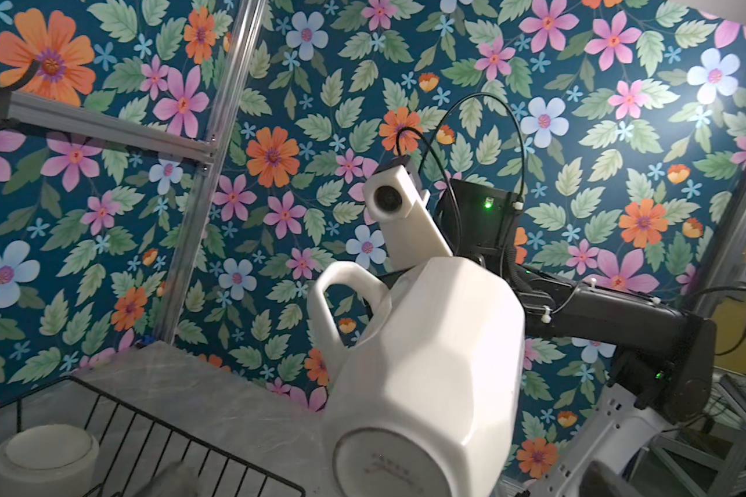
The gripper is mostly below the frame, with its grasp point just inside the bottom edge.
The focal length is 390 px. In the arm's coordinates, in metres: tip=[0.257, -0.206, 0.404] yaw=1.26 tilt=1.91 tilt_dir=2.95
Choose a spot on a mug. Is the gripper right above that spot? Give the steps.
Mug: pixel (433, 392)
Going straight down, the gripper lands: below the picture
Gap right in the picture ≈ 0.012 m
Gap up in the picture ≈ 0.043 m
Picture right, in the arm's axes = (cos(yaw), sin(yaw)) = (cos(1.26), sin(1.26)) = (0.306, 0.952)
Picture up, in the arm's axes = (-sin(yaw), cos(yaw)) = (-0.952, 0.306)
Move = gap right * picture right + gap up * picture up = 0.012 * (0.306, 0.952) + 0.043 * (-0.952, 0.306) = (-0.037, 0.025) m
Goal = tip + move = (0.257, -0.206) + (-0.037, 0.025) = (0.220, -0.181) m
Distance to move = sqrt((-0.037)^2 + 0.025^2) = 0.045 m
Lined up (within 0.02 m)? 0.045 >= 0.02, so no
